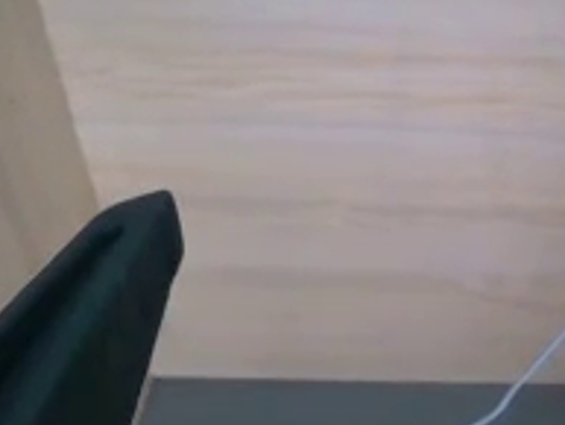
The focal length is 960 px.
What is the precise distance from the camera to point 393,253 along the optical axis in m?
1.144

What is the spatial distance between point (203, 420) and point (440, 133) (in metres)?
0.516

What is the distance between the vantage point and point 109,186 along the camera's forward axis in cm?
113.1

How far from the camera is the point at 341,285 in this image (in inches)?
46.93

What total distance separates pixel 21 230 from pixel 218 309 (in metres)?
0.366

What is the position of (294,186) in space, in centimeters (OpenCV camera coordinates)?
(1.8, -2.7, 109.4)

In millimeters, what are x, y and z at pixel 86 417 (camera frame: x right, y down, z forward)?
(-19, 21, 106)

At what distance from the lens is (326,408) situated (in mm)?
1283

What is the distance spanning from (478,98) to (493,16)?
0.094 m

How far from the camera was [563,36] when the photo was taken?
2.990 ft

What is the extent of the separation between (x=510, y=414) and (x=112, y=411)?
1193 millimetres

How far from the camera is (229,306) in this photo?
48.98 inches

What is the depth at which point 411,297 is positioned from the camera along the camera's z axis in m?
1.193

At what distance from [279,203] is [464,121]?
23.5 cm

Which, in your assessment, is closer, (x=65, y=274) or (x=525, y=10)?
(x=65, y=274)

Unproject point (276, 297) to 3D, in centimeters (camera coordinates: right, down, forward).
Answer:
(-0.2, 10.6, 122.4)

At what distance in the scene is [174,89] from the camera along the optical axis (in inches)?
40.46

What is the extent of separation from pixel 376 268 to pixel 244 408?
0.279m

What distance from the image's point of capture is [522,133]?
3.268 feet
